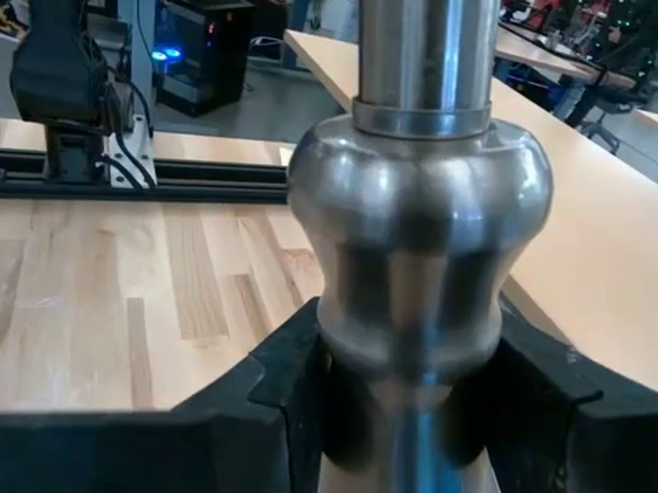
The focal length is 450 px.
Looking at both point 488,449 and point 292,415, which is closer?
point 292,415

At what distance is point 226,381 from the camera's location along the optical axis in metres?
0.07

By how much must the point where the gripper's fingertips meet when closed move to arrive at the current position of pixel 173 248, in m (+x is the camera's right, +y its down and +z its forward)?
(-0.191, -0.016, 0.397)

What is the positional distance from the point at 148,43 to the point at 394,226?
2243 mm

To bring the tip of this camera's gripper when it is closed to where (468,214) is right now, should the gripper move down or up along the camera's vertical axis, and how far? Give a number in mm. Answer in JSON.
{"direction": "up", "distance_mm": 23}

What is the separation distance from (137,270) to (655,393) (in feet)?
1.56

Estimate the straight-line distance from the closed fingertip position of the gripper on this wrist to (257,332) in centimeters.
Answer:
35.2

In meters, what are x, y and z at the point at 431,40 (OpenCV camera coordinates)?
(0.014, -0.029, 0.060)

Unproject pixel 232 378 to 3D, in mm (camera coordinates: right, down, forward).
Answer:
(-14, 19, 66)

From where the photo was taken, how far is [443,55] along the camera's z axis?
0.199 ft

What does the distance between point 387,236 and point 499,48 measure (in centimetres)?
233.2

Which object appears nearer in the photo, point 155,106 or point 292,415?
point 292,415

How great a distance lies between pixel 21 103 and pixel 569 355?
0.54m

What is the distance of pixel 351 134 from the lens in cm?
6.9

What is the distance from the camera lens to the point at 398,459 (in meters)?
0.08

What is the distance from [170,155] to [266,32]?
270.1 centimetres

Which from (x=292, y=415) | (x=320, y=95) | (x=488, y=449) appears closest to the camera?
(x=292, y=415)

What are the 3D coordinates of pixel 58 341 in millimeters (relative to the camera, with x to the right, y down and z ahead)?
(-228, 80, 384)

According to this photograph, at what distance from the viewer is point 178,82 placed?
7.216 ft

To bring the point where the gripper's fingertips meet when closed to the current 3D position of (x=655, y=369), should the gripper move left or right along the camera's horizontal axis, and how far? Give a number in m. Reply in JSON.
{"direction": "right", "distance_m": 0.332}

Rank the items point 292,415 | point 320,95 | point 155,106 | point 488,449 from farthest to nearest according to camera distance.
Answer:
point 320,95 → point 155,106 → point 488,449 → point 292,415

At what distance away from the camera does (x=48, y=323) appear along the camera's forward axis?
1.291ft

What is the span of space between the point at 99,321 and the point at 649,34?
132.89 inches

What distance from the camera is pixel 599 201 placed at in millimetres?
780

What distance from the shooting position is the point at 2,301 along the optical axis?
1.308ft

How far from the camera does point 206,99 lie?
7.446 ft
